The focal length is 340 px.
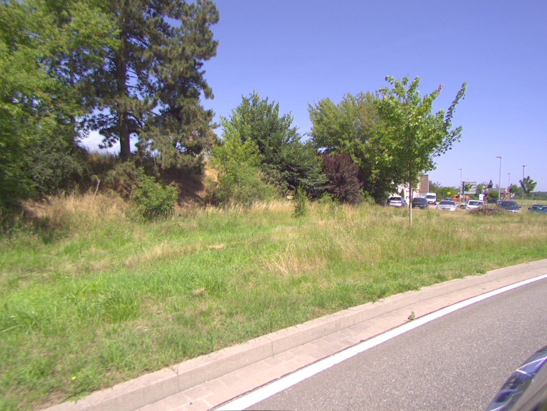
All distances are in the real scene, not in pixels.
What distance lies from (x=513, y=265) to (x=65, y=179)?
1294cm

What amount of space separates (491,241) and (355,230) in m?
5.52

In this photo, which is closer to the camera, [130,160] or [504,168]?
[130,160]

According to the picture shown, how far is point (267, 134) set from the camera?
88.0 feet

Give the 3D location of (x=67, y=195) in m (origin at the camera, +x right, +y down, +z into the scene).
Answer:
(-7.07, -0.33, 11.25)

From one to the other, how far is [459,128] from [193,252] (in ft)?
32.0

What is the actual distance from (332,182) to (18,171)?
22638 mm

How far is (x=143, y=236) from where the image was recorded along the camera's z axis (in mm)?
10506

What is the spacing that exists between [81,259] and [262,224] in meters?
8.56

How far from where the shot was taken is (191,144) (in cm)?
1418

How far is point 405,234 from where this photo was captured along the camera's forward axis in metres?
9.44

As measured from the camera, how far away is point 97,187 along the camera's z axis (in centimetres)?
1279

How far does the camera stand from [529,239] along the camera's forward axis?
43.1 feet

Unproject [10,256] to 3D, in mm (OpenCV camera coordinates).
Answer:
(-5707, 1067, 7065)

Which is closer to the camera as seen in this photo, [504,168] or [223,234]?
[223,234]

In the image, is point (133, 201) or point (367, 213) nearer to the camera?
point (133, 201)

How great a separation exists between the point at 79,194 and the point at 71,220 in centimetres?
247

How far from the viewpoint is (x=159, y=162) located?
13.0 m

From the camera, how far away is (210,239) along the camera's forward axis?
10713mm

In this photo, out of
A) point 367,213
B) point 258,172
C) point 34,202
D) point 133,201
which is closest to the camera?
point 34,202

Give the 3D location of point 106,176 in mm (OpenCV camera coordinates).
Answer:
(-6235, -1035, 12329)

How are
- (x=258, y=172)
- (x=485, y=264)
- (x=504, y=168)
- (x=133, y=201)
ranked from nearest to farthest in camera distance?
(x=485, y=264) < (x=133, y=201) < (x=258, y=172) < (x=504, y=168)

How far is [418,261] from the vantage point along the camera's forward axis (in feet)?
26.2
